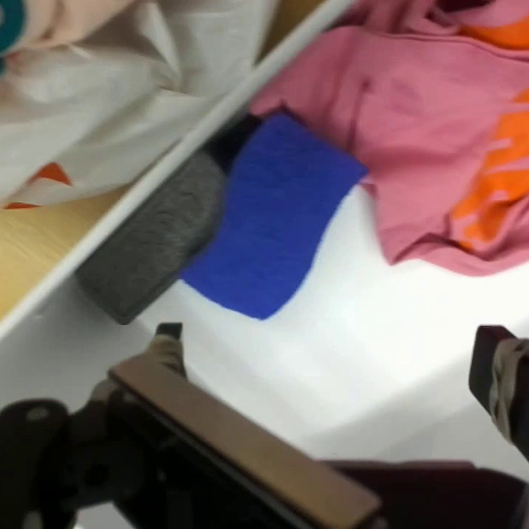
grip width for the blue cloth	0.06 metres
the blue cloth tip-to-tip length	0.12 metres
